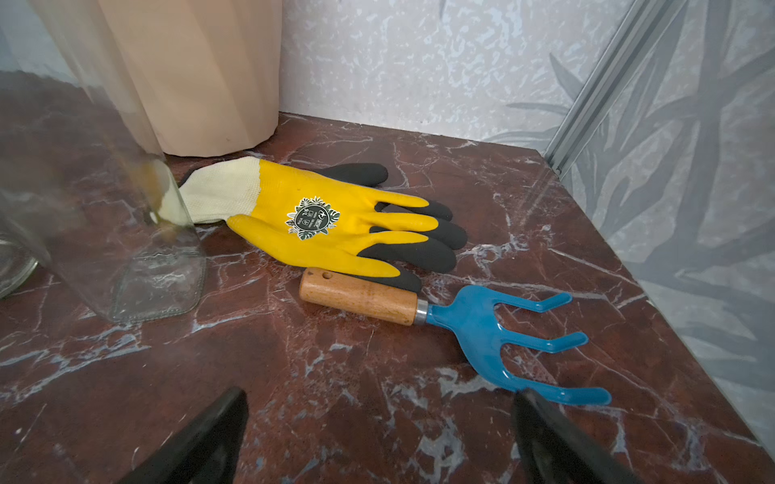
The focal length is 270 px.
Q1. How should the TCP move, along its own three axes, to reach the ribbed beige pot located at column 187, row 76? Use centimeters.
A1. Left: 16.1cm; up: 10.4cm; forward: 19.6cm

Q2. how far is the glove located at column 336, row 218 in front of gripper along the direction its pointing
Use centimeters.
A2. About 15.2cm

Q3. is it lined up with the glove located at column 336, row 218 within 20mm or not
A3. No

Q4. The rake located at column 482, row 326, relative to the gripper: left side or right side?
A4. Right

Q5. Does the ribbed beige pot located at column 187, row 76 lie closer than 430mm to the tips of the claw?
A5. Yes

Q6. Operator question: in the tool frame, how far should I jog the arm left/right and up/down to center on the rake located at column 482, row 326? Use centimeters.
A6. Right: 7.3cm; down: 4.8cm

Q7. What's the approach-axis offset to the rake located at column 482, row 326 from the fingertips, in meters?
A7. About 0.087m

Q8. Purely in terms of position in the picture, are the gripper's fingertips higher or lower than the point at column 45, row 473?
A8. Higher

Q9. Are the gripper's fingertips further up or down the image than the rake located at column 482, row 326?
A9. Down

